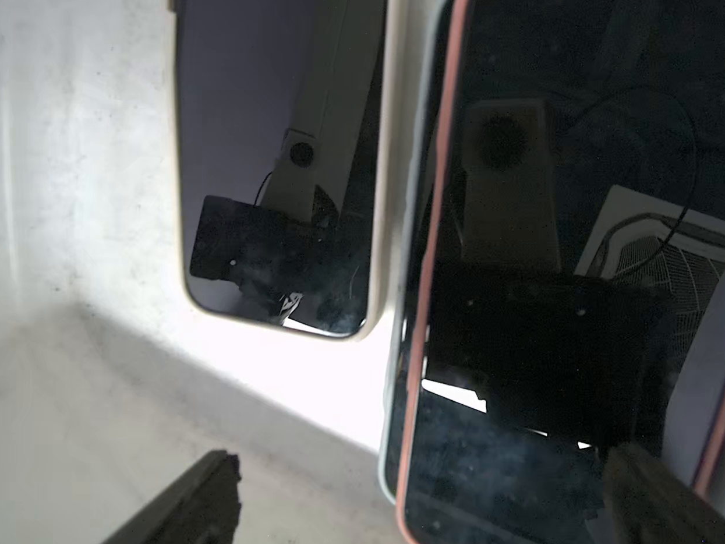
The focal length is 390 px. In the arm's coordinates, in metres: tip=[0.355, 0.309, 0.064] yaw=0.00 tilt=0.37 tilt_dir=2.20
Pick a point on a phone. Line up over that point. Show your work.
Phone: at (649, 62)
Going straight down, the gripper lands at: (438, 421)
Error right in the image: about 0.047 m
Error up in the image: about 0.090 m
Image right, in the arm's axes = (cos(yaw), sin(yaw)) = (cos(0.00), sin(0.00)) = (1.000, 0.000)
Image up, in the arm's axes = (-sin(yaw), cos(yaw)) = (0.000, 1.000)
Move = error right * image right + error up * image up = 0.047 * (1.000, 0.000) + 0.090 * (0.000, 1.000) = (0.047, 0.090) m
Target = tip + move = (0.355, 0.309) + (0.047, 0.090) = (0.402, 0.399) m
Distance to move = sqrt(0.047^2 + 0.090^2) = 0.102 m
Lined up before the move (within 0.02 m)? 0.102 >= 0.02, so no
